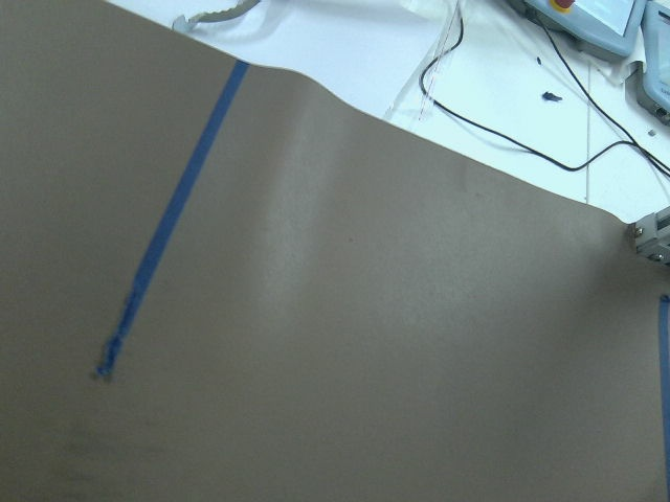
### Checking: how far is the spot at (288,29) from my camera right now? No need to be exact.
About 51 cm.

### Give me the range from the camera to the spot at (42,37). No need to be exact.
Looks like 32 cm.

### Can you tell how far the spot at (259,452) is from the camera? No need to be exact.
It's roughly 26 cm from the lens.

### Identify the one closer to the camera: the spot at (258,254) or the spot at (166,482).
Going with the spot at (166,482).

